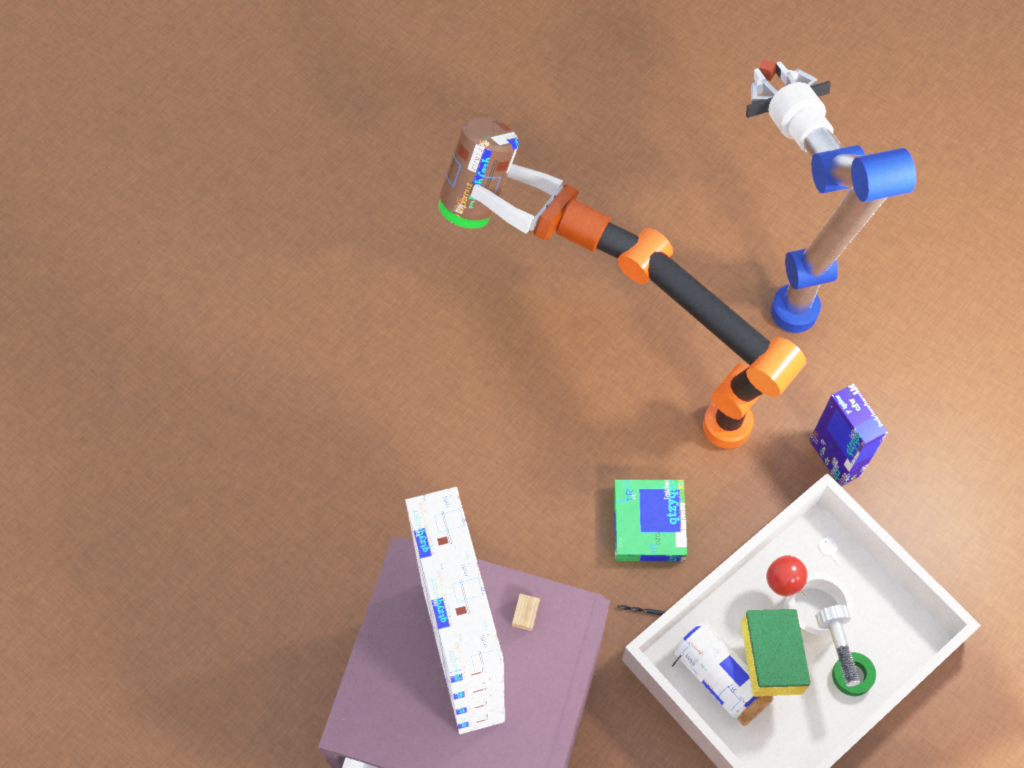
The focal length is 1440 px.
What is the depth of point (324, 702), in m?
2.06
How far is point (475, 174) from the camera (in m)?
2.11
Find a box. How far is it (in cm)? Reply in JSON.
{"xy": [847, 435], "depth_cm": 208.3}
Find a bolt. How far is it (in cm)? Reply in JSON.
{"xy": [840, 641], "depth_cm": 200.7}
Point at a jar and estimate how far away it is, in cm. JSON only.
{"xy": [478, 166], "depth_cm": 210.1}
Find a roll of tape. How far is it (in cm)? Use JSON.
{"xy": [867, 673], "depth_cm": 205.2}
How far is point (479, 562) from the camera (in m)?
1.80
